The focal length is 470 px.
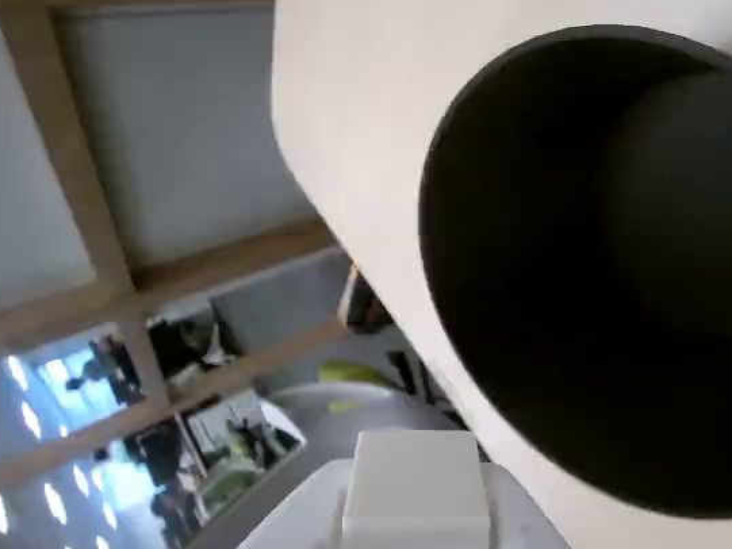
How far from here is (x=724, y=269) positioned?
0.623ft

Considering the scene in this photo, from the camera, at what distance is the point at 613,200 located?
215mm

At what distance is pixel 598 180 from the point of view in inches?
8.50

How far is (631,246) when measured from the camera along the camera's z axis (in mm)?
216

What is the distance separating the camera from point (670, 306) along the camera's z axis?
20.9 cm

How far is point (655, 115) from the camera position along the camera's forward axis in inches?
7.61

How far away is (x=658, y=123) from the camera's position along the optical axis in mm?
193
